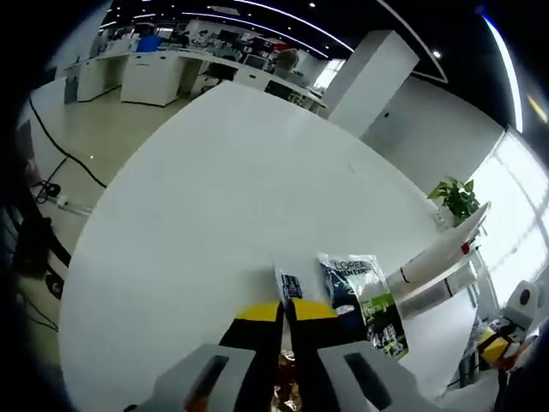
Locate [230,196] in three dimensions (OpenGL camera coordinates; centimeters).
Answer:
(-5.6, 2.3, -19.0)

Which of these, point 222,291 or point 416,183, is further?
point 416,183

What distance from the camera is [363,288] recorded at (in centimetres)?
18.3

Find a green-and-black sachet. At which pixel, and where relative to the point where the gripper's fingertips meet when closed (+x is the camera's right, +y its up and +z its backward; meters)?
[364,291], offset (0.097, -0.034, -0.056)

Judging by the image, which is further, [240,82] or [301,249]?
[240,82]

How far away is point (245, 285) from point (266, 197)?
11.1 cm

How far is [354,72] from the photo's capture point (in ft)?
5.752

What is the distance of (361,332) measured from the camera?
5.58 inches

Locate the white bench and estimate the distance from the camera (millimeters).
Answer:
(196, 215), 155 millimeters

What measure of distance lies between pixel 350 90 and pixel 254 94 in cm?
204.2

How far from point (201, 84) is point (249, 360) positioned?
10.841 feet

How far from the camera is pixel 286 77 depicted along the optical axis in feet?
7.875

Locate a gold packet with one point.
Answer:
(284, 396)

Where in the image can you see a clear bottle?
(437, 288)

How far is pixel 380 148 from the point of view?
2628 millimetres

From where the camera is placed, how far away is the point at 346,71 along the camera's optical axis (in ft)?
6.261

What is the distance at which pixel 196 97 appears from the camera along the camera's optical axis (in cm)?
207.7

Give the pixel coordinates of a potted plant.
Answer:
(458, 196)

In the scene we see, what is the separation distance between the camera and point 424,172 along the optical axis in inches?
74.71

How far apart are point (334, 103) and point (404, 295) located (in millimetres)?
2609

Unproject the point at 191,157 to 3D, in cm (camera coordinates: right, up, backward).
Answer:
(-11.5, 7.5, -20.0)

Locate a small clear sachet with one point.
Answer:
[290, 285]
